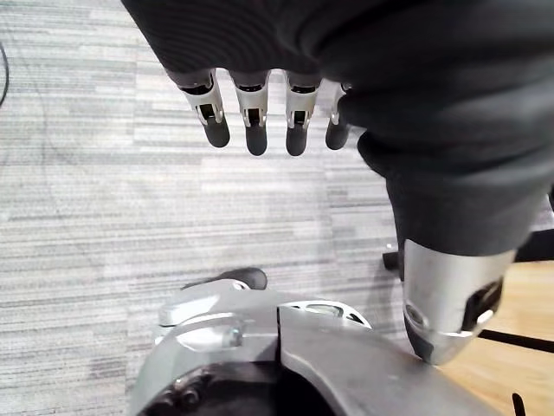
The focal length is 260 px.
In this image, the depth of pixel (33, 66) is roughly 60 cm.
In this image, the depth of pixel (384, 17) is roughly 4 cm.
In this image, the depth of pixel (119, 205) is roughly 57 cm.
